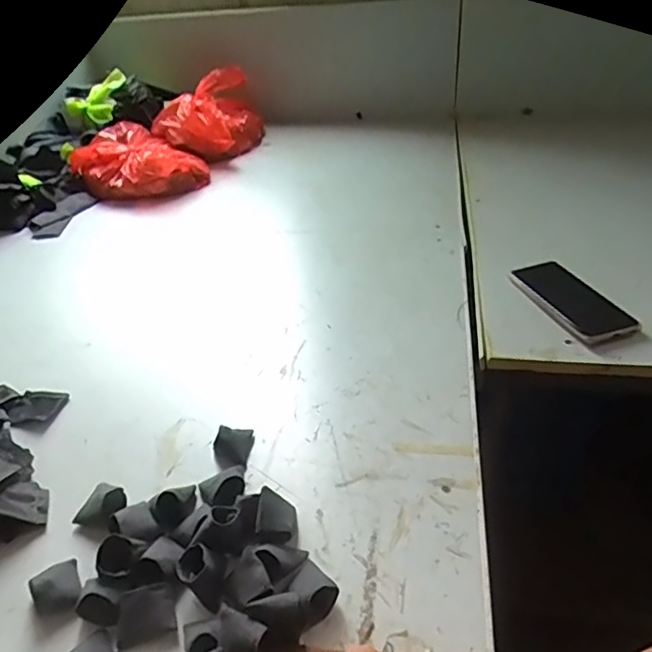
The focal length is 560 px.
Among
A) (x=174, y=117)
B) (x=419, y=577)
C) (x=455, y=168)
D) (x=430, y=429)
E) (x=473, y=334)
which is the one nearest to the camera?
(x=419, y=577)

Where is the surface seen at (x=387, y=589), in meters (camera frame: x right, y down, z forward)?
(0.047, 0.203, 0.435)

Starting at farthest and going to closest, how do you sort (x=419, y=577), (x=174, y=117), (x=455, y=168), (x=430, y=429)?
(x=174, y=117)
(x=455, y=168)
(x=430, y=429)
(x=419, y=577)

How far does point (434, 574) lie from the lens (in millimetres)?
443

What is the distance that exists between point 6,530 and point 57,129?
968 millimetres

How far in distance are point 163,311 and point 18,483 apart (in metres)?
0.292

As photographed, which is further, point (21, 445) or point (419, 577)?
point (21, 445)

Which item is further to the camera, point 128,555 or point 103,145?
point 103,145

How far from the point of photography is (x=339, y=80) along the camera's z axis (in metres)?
1.266

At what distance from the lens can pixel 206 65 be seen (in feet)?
4.484

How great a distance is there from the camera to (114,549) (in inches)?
17.50

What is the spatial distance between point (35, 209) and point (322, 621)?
0.890 metres

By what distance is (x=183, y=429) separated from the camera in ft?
1.943

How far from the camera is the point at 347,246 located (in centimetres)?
83.8

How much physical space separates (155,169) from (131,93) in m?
0.278

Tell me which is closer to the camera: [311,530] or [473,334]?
[311,530]

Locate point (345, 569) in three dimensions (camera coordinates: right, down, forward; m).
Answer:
(0.016, 0.195, 0.450)

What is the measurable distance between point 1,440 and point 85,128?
851 millimetres

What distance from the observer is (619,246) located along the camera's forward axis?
827mm

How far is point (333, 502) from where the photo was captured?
0.500 meters

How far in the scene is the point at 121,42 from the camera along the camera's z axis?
4.376ft

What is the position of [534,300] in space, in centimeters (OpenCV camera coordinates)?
(25.6, -3.1, 69.2)

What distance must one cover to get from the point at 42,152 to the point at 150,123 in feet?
0.807
